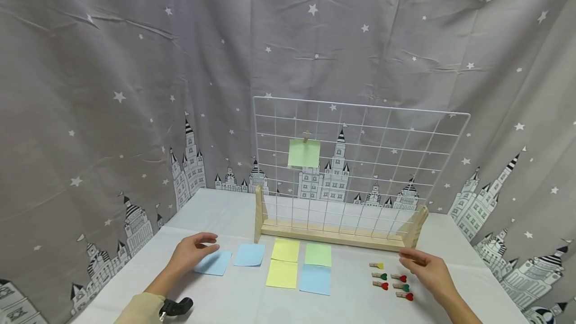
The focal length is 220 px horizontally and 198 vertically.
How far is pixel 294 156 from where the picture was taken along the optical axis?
20.89 inches

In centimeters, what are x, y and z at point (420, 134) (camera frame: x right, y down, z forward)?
(41.4, -10.4, 73.0)

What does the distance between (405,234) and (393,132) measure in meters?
0.36

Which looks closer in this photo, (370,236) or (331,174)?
(370,236)

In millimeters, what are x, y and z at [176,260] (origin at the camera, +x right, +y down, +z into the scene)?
(-279, 252, 501)

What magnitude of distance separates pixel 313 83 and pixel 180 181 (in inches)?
23.12

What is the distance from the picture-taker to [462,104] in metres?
0.63

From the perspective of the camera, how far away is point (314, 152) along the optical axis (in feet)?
1.71

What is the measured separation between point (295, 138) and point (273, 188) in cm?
40.4

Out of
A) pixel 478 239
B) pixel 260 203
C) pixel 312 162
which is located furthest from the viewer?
pixel 478 239

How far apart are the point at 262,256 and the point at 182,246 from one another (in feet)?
0.69

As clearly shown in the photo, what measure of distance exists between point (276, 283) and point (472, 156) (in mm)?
740

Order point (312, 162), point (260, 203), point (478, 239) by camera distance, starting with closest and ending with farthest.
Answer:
point (312, 162) < point (260, 203) < point (478, 239)

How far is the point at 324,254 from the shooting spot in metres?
0.63

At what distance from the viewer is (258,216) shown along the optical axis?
0.65 meters

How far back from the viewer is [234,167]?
2.804 ft

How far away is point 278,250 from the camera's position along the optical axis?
2.083ft

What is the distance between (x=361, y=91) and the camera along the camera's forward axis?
67.5cm

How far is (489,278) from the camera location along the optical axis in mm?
595

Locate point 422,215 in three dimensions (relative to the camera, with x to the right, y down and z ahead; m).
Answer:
(0.330, 0.156, 0.572)

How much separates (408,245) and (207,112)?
807 mm

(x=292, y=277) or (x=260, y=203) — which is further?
(x=260, y=203)
